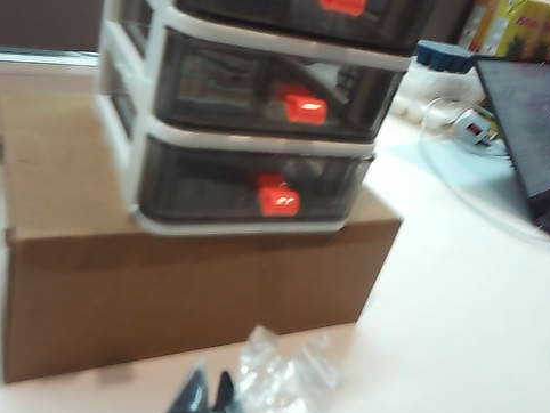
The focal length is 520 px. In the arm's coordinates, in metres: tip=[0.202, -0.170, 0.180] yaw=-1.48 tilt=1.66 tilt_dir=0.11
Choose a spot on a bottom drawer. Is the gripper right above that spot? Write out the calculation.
Bottom drawer: at (191, 186)
Spot straight below the gripper: below the image
Gap right in the image ~ -0.020 m
Gap up in the image ~ 0.163 m
Image right, in the arm's axes = (cos(yaw), sin(yaw)) = (cos(-1.48), sin(-1.48)) = (0.091, -0.996)
Image up, in the arm's axes = (-sin(yaw), cos(yaw)) = (0.996, 0.091)
Move = gap right * image right + gap up * image up = -0.020 * (0.091, -0.996) + 0.163 * (0.996, 0.091) = (0.161, 0.035) m
New position = tip + move = (0.202, -0.170) + (0.161, 0.035) = (0.363, -0.135) m
Length of the move = sqrt(0.161**2 + 0.035**2) = 0.165 m
Lined up (within 0.02 m)? 0.165 >= 0.02, so no
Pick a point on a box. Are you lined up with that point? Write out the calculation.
Box: at (99, 292)
Spot straight below the gripper: below the image
Gap right in the image ~ -0.055 m
Gap up in the image ~ 0.148 m
Image right, in the arm's axes = (cos(yaw), sin(yaw)) = (cos(-1.48), sin(-1.48)) = (0.091, -0.996)
Image up, in the arm's axes = (-sin(yaw), cos(yaw)) = (0.996, 0.091)
Move = gap right * image right + gap up * image up = -0.055 * (0.091, -0.996) + 0.148 * (0.996, 0.091) = (0.142, 0.068) m
New position = tip + move = (0.202, -0.170) + (0.142, 0.068) = (0.344, -0.102) m
Length of the move = sqrt(0.142**2 + 0.068**2) = 0.157 m
Lined up (within 0.02 m)? 0.157 >= 0.02, so no
